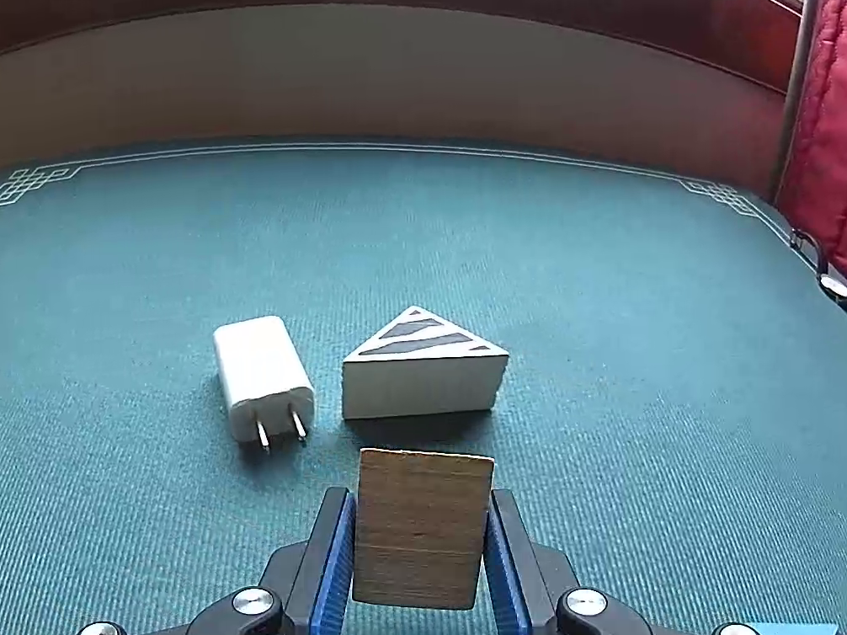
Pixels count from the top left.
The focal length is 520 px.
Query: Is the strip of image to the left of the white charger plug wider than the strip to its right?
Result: No.
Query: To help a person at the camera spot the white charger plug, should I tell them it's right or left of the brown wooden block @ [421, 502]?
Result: Left.
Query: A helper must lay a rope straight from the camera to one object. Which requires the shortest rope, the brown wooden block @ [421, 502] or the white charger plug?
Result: The brown wooden block.
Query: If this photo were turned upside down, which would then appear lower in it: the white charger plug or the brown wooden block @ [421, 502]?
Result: The white charger plug.
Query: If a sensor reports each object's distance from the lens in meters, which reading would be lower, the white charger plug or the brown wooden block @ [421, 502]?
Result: The brown wooden block.
